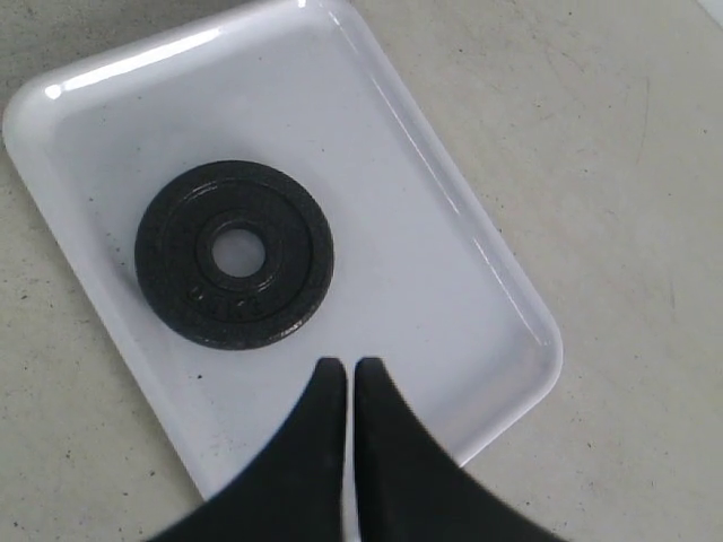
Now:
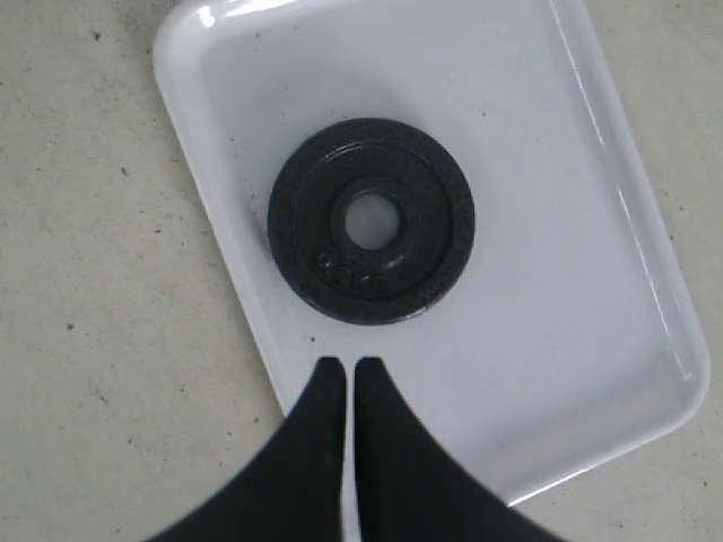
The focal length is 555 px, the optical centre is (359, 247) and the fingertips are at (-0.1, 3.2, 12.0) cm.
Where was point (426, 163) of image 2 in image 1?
[278, 192]
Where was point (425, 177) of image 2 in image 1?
[279, 205]
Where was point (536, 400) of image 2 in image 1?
[421, 392]
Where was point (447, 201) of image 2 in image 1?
[303, 222]
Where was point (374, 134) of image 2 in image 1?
[226, 174]
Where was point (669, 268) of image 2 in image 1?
[504, 255]
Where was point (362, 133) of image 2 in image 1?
[214, 174]
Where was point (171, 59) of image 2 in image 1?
[22, 133]
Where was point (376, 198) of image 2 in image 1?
[239, 231]
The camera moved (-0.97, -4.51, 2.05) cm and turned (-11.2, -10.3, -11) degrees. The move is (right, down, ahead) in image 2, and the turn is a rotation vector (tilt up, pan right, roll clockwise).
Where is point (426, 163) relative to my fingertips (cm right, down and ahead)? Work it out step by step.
Match in image 1: (278, 192)
Lens distortion: small
Without the rotation = (278, 192) rotated by (11.2, 10.3, 11) degrees = (400, 75)
Disparity in y = 75 - 163 = -88 px
Pixels from centre = 75 - 247 = -172 px
Depth = (focal length * move down - pixels from centre * move ahead) / disparity = (555 * (-4.51) - (-172) * 2.05) / (-88) = (-2503.05 - (-352.6)) / (-88) = -2150.45 / (-88) = 24.4 cm
Right of the camera = (x - centre x) * depth / focal length = (426 - 359) * 24.4 / 555 = 2.9 cm
Down from the camera = (y - centre y) * depth / focal length = (163 - 247) * 24.4 / 555 = -3.7 cm
Offset = (right, down, depth) - fingertips = (2.9, -3.7, 24.4) - (-0.1, 3.2, 12.0) = (3.0, -6.9, 12.4) cm
Between the fingers? no
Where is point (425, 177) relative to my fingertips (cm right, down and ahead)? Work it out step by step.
Match in image 1: (279, 205)
Lens distortion: small
Without the rotation = (279, 205) rotated by (11.2, 10.3, 11) degrees = (398, 89)
Disparity in y = 89 - 177 = -88 px
Pixels from centre = 89 - 247 = -158 px
Depth = (focal length * move down - pixels from centre * move ahead) / disparity = (555 * (-4.51) - (-158) * 2.05) / (-88) = (-2503.05 - (-323.9)) / (-88) = -2179.15 / (-88) = 24.8 cm
Right of the camera = (x - centre x) * depth / focal length = (425 - 359) * 24.8 / 555 = 2.9 cm
Down from the camera = (y - centre y) * depth / focal length = (177 - 247) * 24.8 / 555 = -3.1 cm
Offset = (right, down, depth) - fingertips = (2.9, -3.1, 24.8) - (-0.1, 3.2, 12.0) = (3.0, -6.3, 12.8) cm
Between the fingers? no
